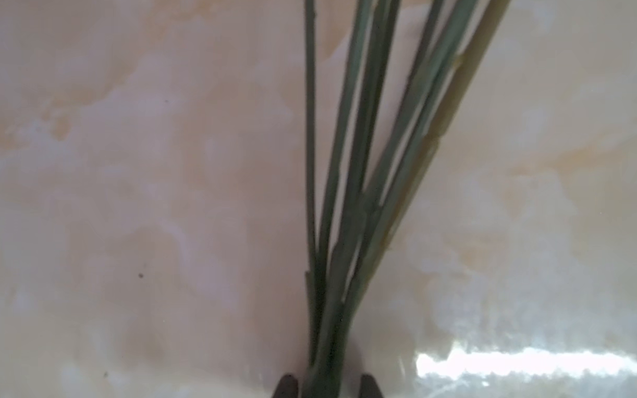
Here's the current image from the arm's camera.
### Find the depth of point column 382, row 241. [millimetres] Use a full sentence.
Point column 382, row 241 lies at roughly 88 millimetres from the camera.

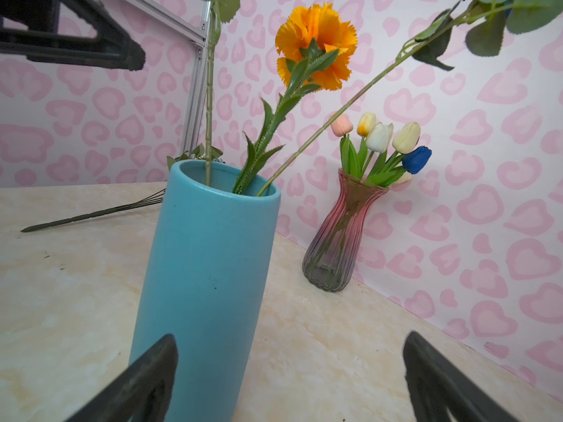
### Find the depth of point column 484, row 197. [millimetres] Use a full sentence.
Point column 484, row 197 lies at roughly 439 millimetres from the camera.

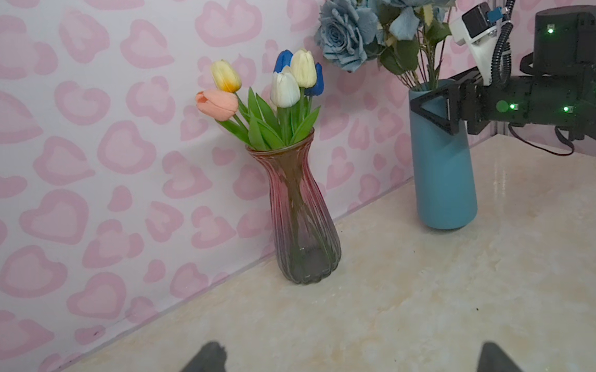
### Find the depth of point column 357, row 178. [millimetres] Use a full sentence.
Point column 357, row 178 lies at roughly 719 millimetres from the camera.

